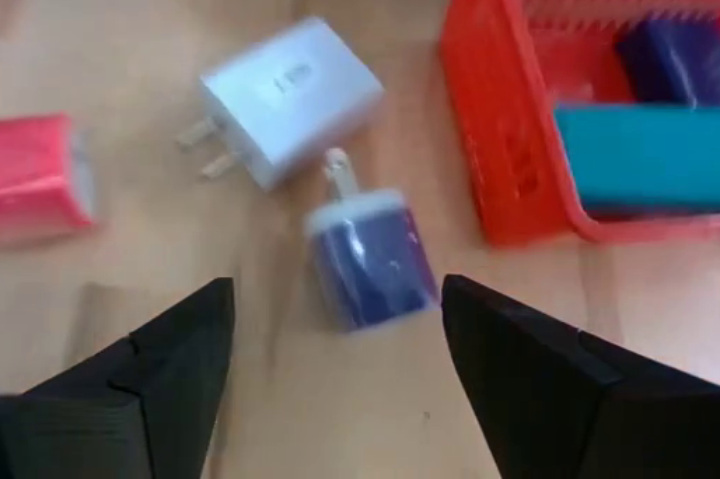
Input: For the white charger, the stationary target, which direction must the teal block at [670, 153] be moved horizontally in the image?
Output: left
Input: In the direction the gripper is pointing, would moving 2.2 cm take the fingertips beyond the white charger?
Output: no
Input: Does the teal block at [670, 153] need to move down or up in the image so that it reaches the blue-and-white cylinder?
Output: down
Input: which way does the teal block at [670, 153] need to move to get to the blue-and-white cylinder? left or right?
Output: left
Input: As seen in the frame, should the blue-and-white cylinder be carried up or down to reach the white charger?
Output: up
